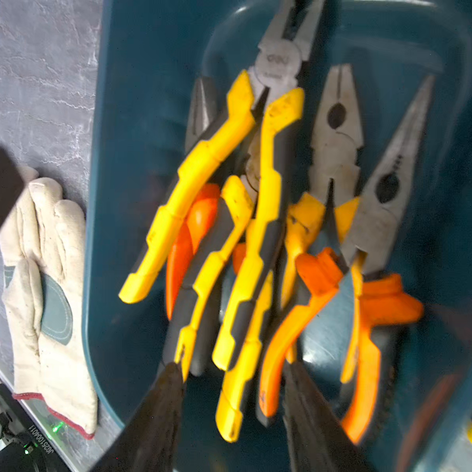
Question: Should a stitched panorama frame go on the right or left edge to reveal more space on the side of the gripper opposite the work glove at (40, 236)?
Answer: right

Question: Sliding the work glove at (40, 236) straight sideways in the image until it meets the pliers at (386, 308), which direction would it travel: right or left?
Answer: right

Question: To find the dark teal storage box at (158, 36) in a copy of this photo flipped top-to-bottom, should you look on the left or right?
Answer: left

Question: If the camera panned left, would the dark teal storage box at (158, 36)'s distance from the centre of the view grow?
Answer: no

